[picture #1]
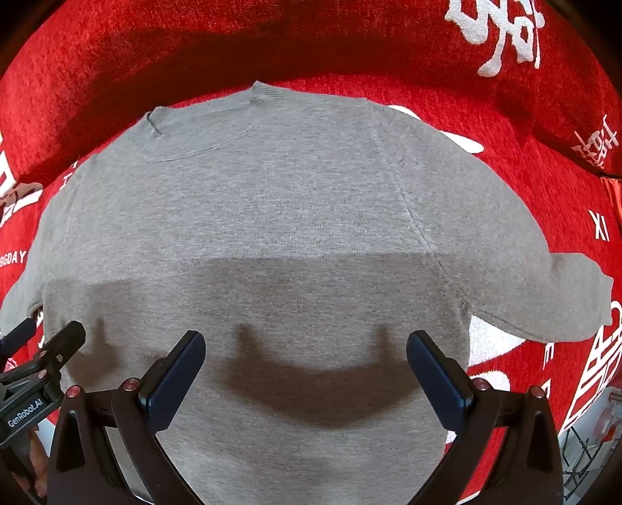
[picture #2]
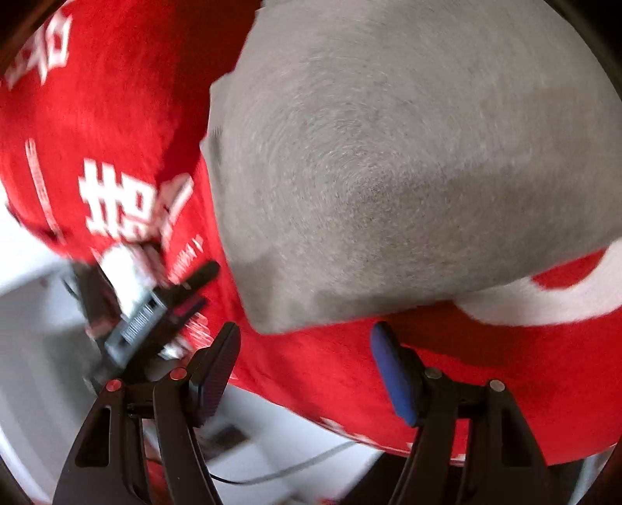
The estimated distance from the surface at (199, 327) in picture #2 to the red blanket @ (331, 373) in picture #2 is 0.417 m.
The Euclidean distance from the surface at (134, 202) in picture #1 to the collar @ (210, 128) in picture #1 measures 0.099 m.
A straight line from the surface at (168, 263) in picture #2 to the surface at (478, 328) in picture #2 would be 0.739 m long.
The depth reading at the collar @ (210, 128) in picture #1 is 0.181 m.
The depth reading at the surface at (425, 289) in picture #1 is 0.144 m.
